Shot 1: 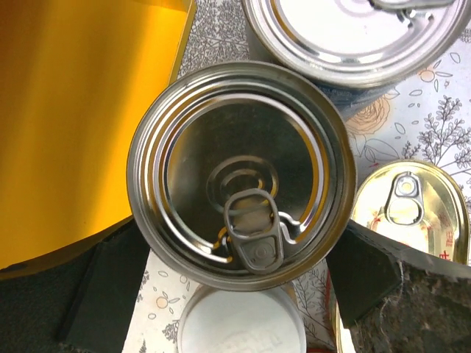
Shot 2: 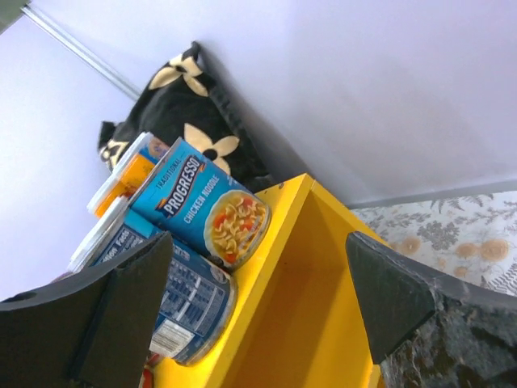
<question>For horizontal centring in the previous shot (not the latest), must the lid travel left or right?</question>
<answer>Left</answer>
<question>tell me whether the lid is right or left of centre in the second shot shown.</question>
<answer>Left</answer>
